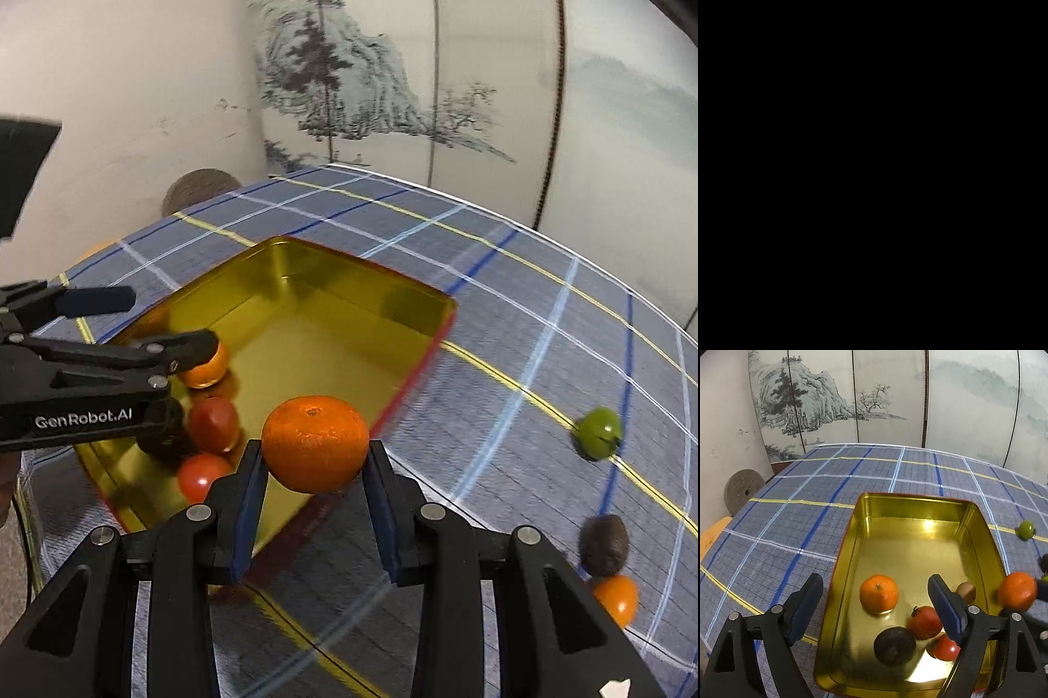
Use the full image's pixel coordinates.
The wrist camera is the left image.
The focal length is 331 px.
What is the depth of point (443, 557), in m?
0.059
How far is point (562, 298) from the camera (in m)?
0.291
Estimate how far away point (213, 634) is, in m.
0.123
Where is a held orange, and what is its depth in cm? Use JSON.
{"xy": [314, 443], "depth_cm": 10.2}
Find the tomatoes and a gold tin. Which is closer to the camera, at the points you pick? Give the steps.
Tomatoes: at (212, 425), depth ~ 18.1 cm
Gold tin: at (359, 279), depth ~ 26.2 cm
Comparison: 18.1 < 26.2
Answer: tomatoes
